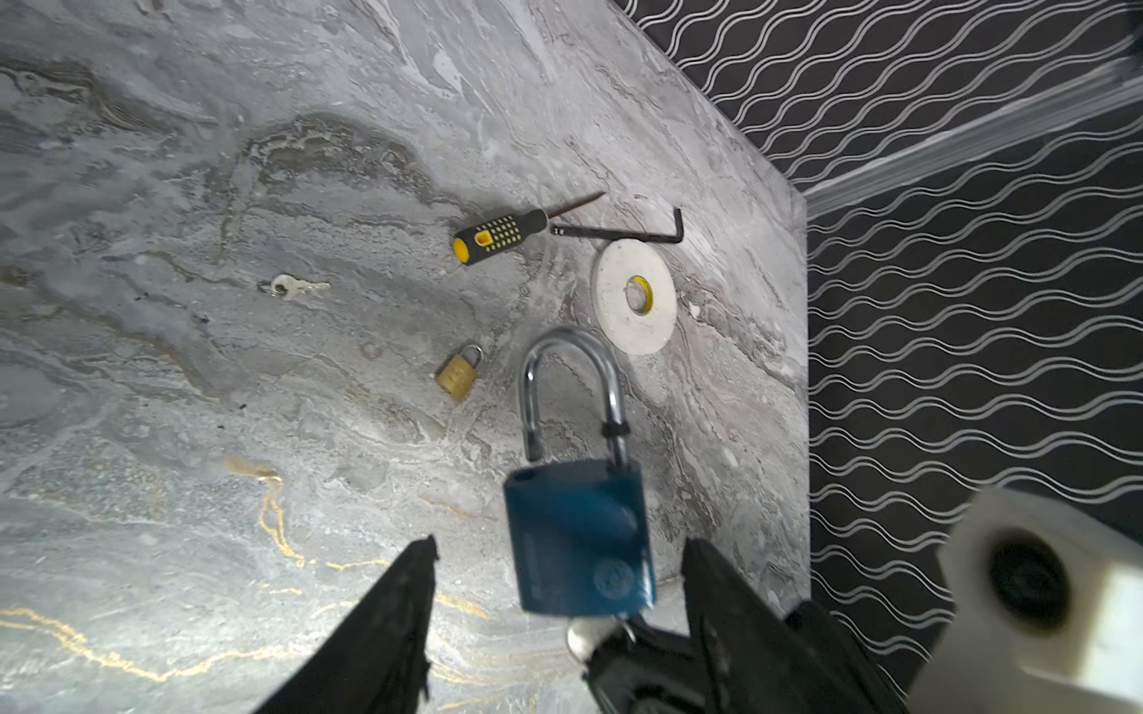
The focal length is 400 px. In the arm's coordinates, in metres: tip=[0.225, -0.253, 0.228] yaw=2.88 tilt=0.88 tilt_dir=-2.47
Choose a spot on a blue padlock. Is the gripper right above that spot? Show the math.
Blue padlock: pixel (577, 511)
Spot straight below the gripper: (547, 560)
Error right in the picture ≈ 0.005 m
Error up in the picture ≈ 0.011 m
Picture right, in the arm's axes = (cos(yaw), sin(yaw)) = (cos(2.88), sin(2.88)) = (-0.966, 0.259)
Picture up, in the arm's axes = (-sin(yaw), cos(yaw)) = (-0.259, -0.966)
Move = error right × picture right + error up × picture up = 0.005 × (-0.966, 0.259) + 0.011 × (-0.259, -0.966) = (-0.008, -0.009) m
New position = tip + move = (0.225, -0.253) + (-0.008, -0.009) = (0.217, -0.262) m
Length of the move = √((-0.008)² + (-0.009)²) = 0.012 m
Lined up (within 0.02 m)? 0.012 < 0.02, so yes
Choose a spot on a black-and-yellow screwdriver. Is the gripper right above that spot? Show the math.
Black-and-yellow screwdriver: pixel (502, 234)
Spot straight below the gripper: (547, 560)
Error right in the picture ≈ 0.081 m, ignoring height (the point only appears left of the landing spot because of the viewpoint)
Error up in the picture ≈ 0.171 m
Picture right, in the arm's axes = (cos(yaw), sin(yaw)) = (cos(2.88), sin(2.88)) = (-0.966, 0.259)
Picture up, in the arm's axes = (-sin(yaw), cos(yaw)) = (-0.259, -0.966)
Move = error right × picture right + error up × picture up = 0.081 × (-0.966, 0.259) + 0.171 × (-0.259, -0.966) = (-0.123, -0.144) m
New position = tip + move = (0.225, -0.253) + (-0.123, -0.144) = (0.102, -0.397) m
Length of the move = √((-0.123)² + (-0.144)²) = 0.189 m
Lined up (within 0.02 m)? 0.189 ≥ 0.02, so no
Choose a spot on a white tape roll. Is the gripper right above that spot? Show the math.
White tape roll: pixel (637, 331)
Spot straight below the gripper: (547, 560)
Error right in the picture ≈ 0.250 m
Error up in the picture ≈ 0.120 m
Picture right, in the arm's axes = (cos(yaw), sin(yaw)) = (cos(2.88), sin(2.88)) = (-0.966, 0.259)
Picture up, in the arm's axes = (-sin(yaw), cos(yaw)) = (-0.259, -0.966)
Move = error right × picture right + error up × picture up = 0.250 × (-0.966, 0.259) + 0.120 × (-0.259, -0.966) = (-0.273, -0.051) m
New position = tip + move = (0.225, -0.253) + (-0.273, -0.051) = (-0.048, -0.304) m
Length of the move = √((-0.273)² + (-0.051)²) = 0.278 m
Lined up (within 0.02 m)? 0.278 ≥ 0.02, so no
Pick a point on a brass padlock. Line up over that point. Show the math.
Brass padlock: pixel (458, 375)
Spot straight below the gripper: (547, 560)
Error right in the picture ≈ 0.057 m, ignoring height (the point only appears left of the landing spot because of the viewpoint)
Error up in the picture ≈ 0.064 m
Picture right, in the arm's axes = (cos(yaw), sin(yaw)) = (cos(2.88), sin(2.88)) = (-0.966, 0.259)
Picture up, in the arm's axes = (-sin(yaw), cos(yaw)) = (-0.259, -0.966)
Move = error right × picture right + error up × picture up = 0.057 × (-0.966, 0.259) + 0.064 × (-0.259, -0.966) = (-0.072, -0.047) m
New position = tip + move = (0.225, -0.253) + (-0.072, -0.047) = (0.153, -0.300) m
Length of the move = √((-0.072)² + (-0.047)²) = 0.086 m
Already lined up (within 0.02 m)? 0.086 ≥ 0.02, so no
